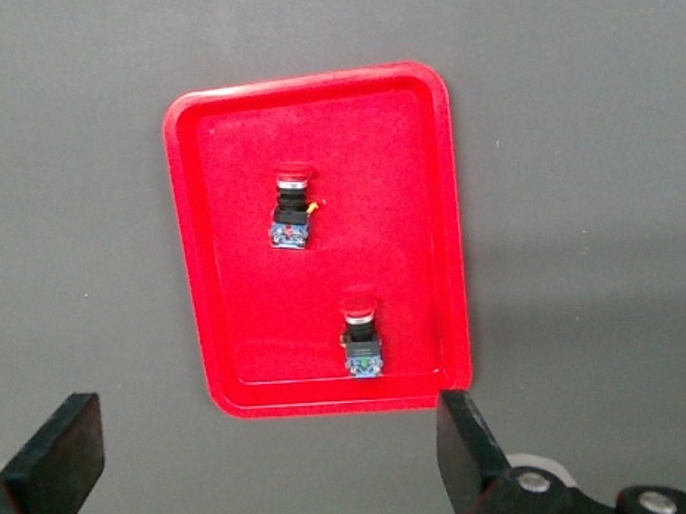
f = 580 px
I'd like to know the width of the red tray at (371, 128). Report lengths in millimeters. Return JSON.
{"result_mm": 266}
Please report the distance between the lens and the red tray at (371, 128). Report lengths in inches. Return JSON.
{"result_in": 21.4}
